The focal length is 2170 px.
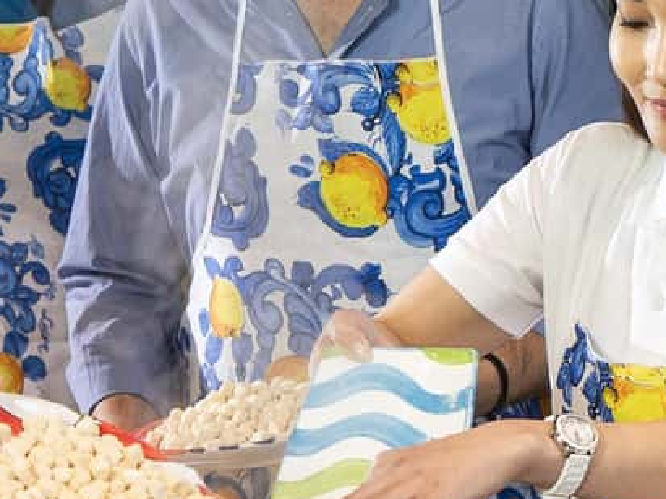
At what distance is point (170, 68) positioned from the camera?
2.56m

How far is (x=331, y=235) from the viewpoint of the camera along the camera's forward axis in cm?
249

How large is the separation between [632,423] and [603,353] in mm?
197

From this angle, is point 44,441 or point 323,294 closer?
point 44,441

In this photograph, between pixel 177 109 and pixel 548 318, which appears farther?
pixel 177 109

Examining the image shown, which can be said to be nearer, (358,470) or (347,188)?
(358,470)

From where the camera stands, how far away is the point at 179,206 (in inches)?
102

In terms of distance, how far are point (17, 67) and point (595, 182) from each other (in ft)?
3.65

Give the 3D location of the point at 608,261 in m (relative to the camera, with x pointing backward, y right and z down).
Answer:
(-1.99, 0.25, 0.01)

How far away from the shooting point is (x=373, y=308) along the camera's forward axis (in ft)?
8.11

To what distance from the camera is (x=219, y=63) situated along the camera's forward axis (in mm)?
2535

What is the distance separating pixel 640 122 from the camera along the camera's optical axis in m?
2.03

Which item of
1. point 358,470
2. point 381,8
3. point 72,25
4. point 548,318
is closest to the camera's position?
point 358,470

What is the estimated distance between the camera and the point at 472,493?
162 cm

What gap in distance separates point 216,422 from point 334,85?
25.5 inches

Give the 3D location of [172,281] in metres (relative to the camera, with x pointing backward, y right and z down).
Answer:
(-2.67, -0.20, 0.04)

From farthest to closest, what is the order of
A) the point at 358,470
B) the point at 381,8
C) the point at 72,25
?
the point at 72,25, the point at 381,8, the point at 358,470

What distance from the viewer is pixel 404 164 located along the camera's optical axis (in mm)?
2454

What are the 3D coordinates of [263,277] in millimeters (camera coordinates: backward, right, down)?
(-2524, -81, 33)

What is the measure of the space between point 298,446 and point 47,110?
52.8 inches

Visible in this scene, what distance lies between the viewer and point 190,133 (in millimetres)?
2564

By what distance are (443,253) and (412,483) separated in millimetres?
583

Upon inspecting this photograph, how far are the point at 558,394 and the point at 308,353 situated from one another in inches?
18.9
